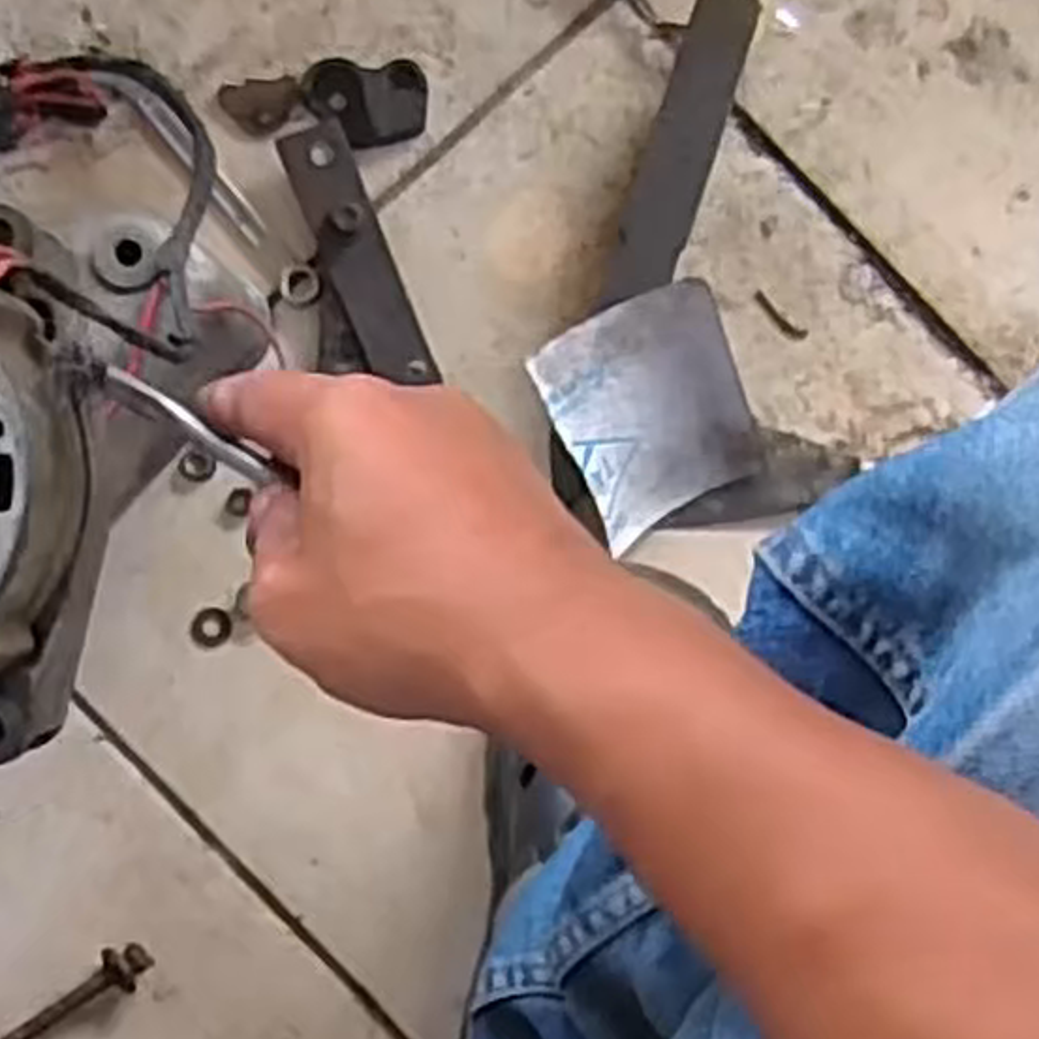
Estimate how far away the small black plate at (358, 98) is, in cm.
63.2
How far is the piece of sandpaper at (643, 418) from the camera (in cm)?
61.4
